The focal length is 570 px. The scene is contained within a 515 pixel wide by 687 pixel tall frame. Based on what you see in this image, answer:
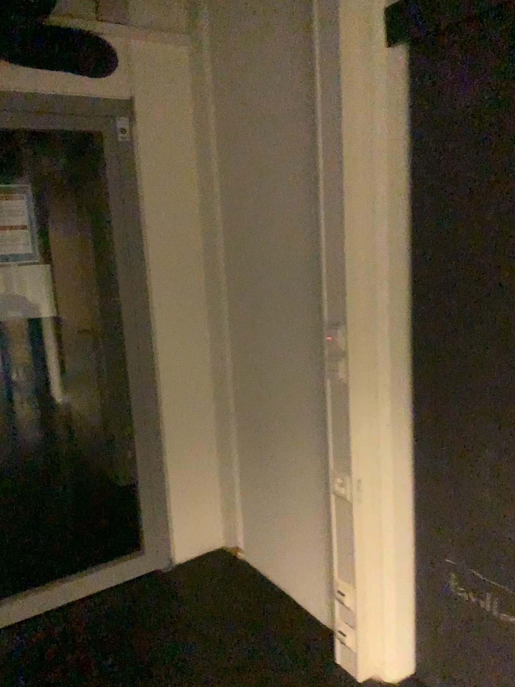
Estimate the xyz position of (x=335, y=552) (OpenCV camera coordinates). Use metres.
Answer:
(0.27, 0.73, 1.93)

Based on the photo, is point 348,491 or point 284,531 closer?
point 348,491

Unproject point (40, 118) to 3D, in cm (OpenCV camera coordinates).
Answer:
(-84, -84, 221)

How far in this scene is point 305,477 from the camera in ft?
7.28

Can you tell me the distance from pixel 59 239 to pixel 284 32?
2.54m

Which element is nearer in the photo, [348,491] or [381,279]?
[381,279]

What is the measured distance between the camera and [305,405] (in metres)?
2.15

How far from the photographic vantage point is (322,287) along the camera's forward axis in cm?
187

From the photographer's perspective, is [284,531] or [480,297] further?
[284,531]

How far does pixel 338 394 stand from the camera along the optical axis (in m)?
1.81

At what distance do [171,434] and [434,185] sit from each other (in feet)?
5.33

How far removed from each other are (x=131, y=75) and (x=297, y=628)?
2.29m

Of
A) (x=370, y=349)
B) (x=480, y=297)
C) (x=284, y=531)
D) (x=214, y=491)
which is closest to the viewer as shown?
(x=480, y=297)

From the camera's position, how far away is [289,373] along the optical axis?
2.21 m

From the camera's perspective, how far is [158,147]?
242 centimetres

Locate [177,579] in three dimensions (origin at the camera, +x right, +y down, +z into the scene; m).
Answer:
(-0.36, 1.10, 2.57)

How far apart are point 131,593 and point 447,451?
158 centimetres

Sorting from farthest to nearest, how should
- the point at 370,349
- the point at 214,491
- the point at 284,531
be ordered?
the point at 214,491 → the point at 284,531 → the point at 370,349

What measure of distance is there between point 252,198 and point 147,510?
1468mm

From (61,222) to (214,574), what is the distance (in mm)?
2574

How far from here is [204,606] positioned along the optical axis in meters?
2.38

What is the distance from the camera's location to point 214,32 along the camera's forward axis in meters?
2.30

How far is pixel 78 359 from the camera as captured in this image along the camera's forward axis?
4109 millimetres
